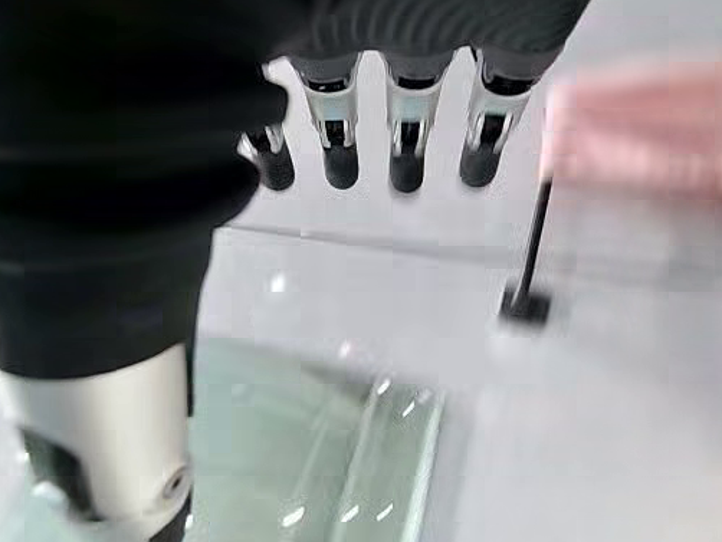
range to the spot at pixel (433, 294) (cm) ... 69.6
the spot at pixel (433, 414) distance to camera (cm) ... 59.6
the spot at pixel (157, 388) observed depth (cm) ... 6.3
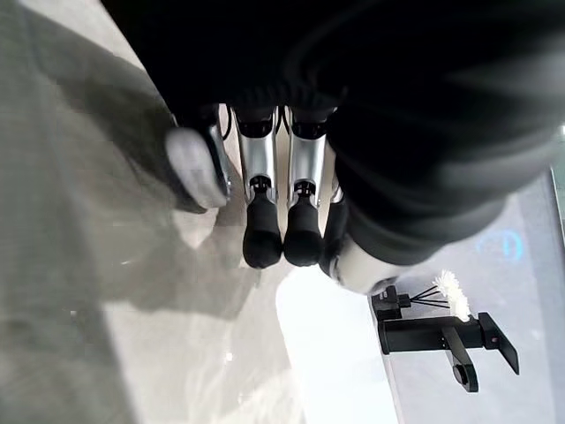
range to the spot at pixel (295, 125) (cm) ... 12.2
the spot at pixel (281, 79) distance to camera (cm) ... 6.6
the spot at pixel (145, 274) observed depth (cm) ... 9.7
